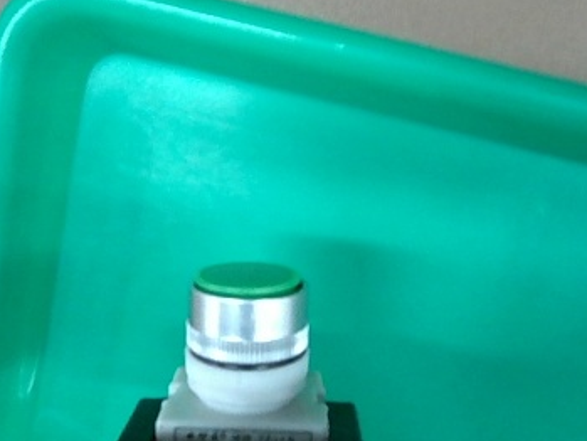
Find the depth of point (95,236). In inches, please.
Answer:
Around 8.4 in.
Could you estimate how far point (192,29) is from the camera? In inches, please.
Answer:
Maybe 6.9 in.
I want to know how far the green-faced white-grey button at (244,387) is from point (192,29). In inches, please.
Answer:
roughly 3.8 in
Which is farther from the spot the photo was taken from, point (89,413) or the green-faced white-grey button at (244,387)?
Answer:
Point (89,413) is farther.
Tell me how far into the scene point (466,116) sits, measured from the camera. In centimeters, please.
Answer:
Roughly 18.3 cm.
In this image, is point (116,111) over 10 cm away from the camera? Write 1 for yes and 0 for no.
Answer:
1
